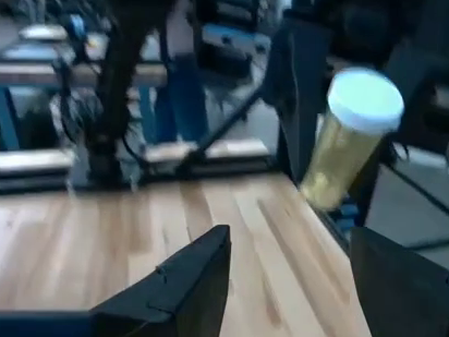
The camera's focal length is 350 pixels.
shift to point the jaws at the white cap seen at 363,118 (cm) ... right: 2 and up: 3
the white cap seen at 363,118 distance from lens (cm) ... 12
